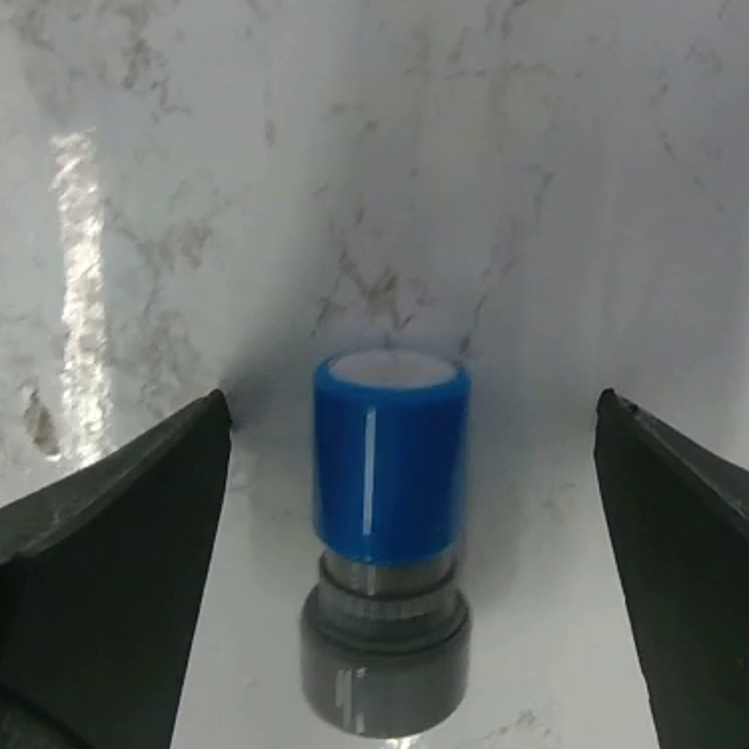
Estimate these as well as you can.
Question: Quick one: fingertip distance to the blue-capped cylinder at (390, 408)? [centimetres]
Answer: approx. 2.6 cm

